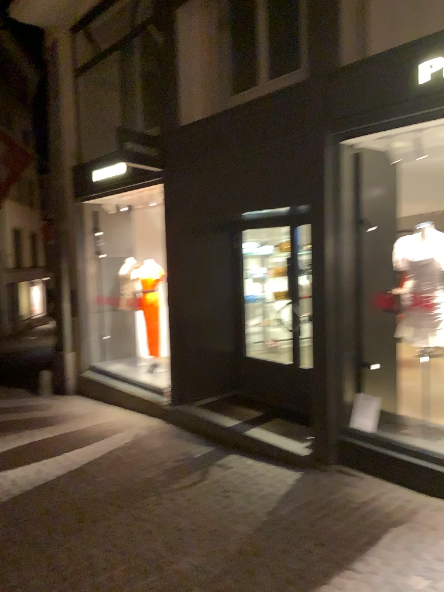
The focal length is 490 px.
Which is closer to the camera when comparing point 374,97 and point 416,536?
point 416,536

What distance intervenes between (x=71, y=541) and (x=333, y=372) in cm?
237

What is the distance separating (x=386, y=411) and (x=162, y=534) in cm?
213

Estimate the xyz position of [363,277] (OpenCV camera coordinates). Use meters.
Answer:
(1.27, -0.11, 4.41)

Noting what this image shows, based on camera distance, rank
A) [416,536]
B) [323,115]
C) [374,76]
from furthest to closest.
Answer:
[323,115] → [374,76] → [416,536]

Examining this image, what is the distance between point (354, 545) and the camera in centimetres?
298

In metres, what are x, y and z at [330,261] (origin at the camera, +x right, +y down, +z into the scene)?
(0.92, -0.24, 4.15)

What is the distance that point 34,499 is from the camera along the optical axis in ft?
13.2

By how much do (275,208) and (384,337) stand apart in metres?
1.59

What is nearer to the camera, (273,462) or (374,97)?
(374,97)

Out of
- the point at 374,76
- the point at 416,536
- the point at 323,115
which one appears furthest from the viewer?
the point at 323,115

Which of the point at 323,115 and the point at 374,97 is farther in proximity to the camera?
the point at 323,115

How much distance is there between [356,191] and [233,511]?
108 inches

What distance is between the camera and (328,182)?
4.18 meters

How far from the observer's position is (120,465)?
4.61m

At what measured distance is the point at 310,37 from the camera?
4176 mm

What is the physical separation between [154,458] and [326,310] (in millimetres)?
2158

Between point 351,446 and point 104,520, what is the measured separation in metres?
2.10

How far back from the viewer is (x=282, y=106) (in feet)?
15.0

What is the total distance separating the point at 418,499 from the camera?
3514 mm

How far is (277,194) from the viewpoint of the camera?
186 inches

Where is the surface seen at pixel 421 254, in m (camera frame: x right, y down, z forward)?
(1.59, -0.28, 3.92)

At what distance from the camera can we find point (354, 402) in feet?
14.0
